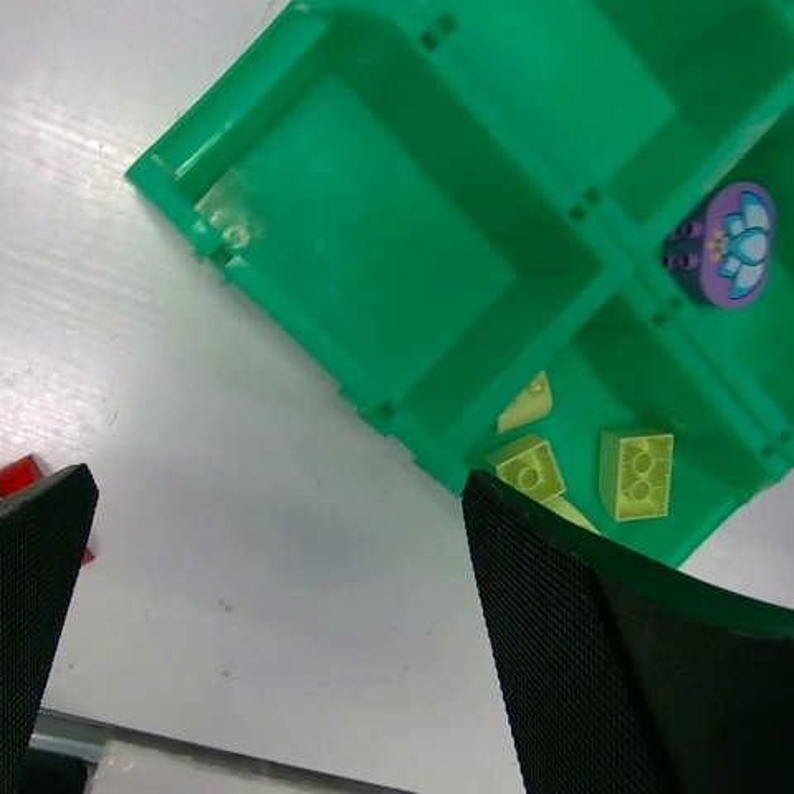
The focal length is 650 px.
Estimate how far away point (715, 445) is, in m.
0.323
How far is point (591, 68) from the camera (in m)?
0.326
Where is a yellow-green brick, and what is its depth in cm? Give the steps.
Location: (632, 455)
Endpoints: (636, 429), (636, 518)
Apparent size = 518 - 429 = 89 px
Actual size ≈ 5.1 cm
Depth = focal length × actual size / apparent size = 650 × 5.1 / 89 = 37.2 cm
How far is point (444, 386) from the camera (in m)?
0.304
